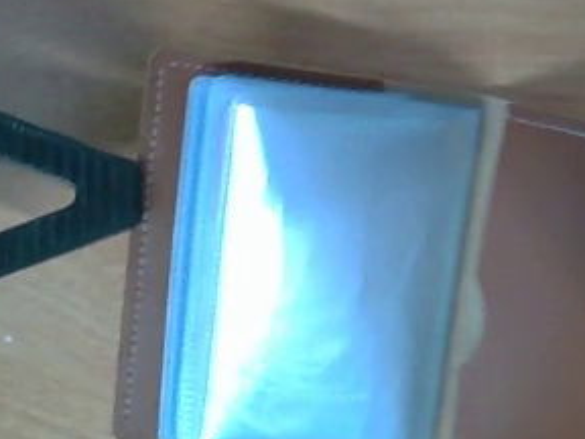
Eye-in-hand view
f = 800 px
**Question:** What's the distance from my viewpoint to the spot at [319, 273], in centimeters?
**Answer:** 17.7 centimeters

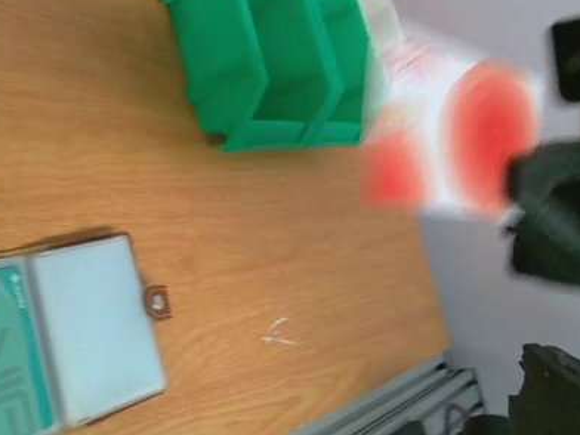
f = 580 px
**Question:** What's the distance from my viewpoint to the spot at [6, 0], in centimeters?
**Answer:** 34.3 centimeters

